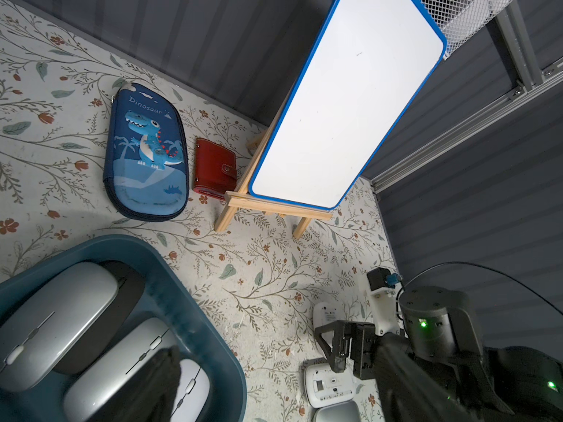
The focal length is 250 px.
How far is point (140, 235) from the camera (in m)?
0.34
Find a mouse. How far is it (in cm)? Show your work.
Position in the image: (31, 341)
Endpoints: (24, 302), (72, 346)
Size in pixels = sqrt((72 - 24)^2 + (346 - 302)^2) = 65 px
Physical size: about 5.7 cm
Depth = focal length * physical size / size in pixels = 250 * 5.7 / 65 = 21.9 cm
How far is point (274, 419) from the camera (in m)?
0.35
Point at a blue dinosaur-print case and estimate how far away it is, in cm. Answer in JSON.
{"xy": [146, 174], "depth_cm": 34.8}
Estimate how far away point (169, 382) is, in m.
0.09
